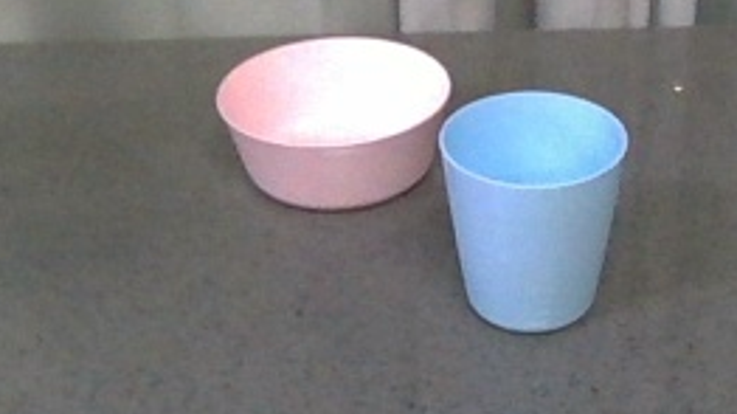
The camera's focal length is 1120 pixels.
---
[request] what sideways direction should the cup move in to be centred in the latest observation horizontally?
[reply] Left
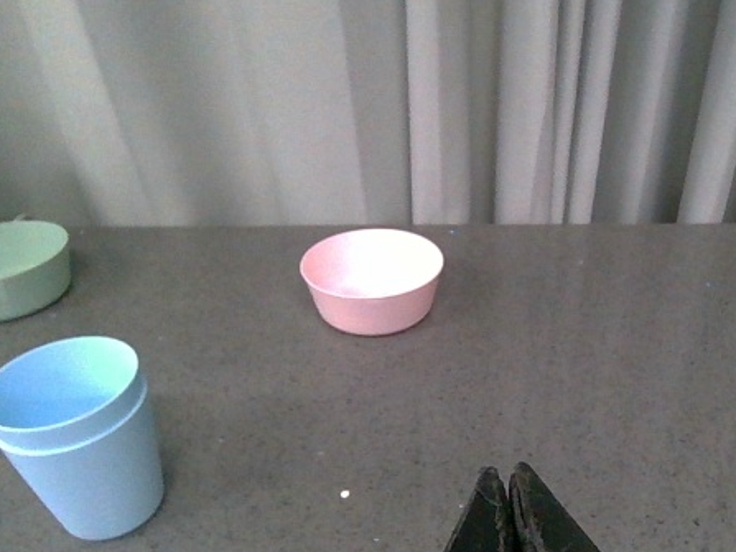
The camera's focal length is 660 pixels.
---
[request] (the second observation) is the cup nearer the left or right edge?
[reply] Left
